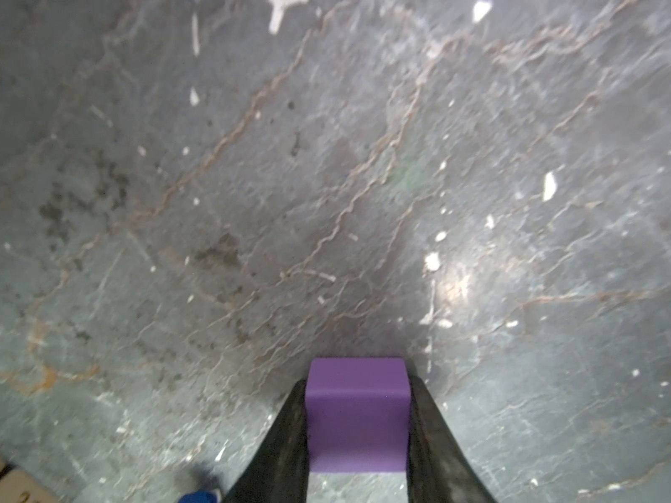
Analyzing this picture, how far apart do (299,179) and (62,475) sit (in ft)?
0.468

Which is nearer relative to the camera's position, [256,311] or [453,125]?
[453,125]

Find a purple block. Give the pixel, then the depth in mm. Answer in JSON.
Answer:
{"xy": [357, 418], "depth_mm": 82}

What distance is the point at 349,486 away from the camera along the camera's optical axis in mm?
113

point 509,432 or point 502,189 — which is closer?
point 502,189

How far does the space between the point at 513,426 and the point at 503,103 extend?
0.101 metres

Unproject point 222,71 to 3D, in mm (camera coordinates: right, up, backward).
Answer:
(-28, 42, -71)

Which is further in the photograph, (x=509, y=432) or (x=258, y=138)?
(x=509, y=432)

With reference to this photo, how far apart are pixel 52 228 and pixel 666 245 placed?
0.585 feet

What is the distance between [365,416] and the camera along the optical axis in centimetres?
8.2

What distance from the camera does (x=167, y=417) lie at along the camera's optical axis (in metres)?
0.108

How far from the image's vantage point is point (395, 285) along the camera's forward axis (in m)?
0.085

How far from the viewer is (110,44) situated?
0.234 feet

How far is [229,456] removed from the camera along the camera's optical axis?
113mm

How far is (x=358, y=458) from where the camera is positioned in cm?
8.6

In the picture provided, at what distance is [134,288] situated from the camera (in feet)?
0.304

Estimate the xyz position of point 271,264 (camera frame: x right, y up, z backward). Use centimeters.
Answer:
(-1.9, -0.3, -8.6)

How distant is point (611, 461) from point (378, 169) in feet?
0.443
